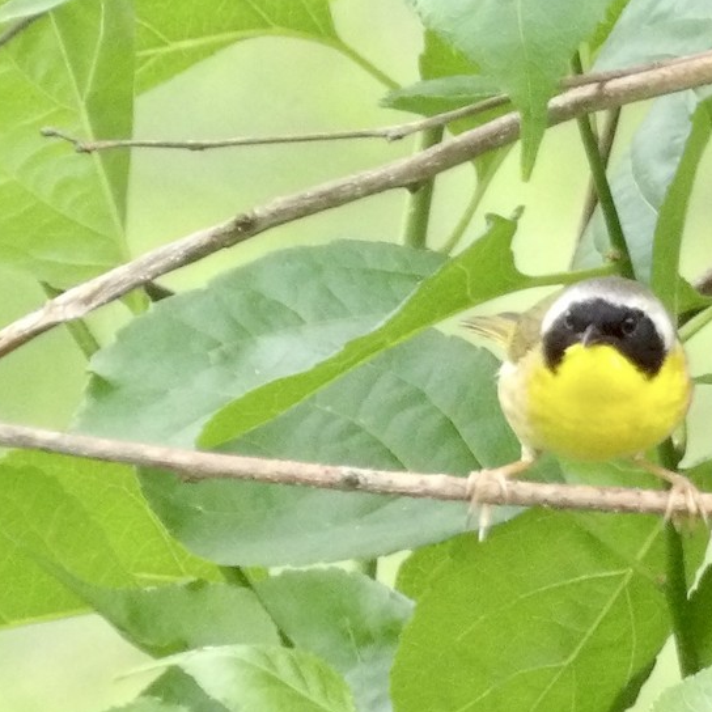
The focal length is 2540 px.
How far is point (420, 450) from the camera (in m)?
0.55
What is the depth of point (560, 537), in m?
0.55
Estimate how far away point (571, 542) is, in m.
0.55
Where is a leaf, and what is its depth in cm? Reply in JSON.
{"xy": [24, 98], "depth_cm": 59.4}
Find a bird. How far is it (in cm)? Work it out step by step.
Pixel: (589, 382)
Edge pixels: (463, 322), (683, 416)
Span in the image = √((683 − 463)² + (416 − 322)²) = 239 px
True span ≈ 6.4 cm
Distance = focal length × true span ÷ span in the image = 2540 × 6.4 ÷ 239 = 68.0 cm
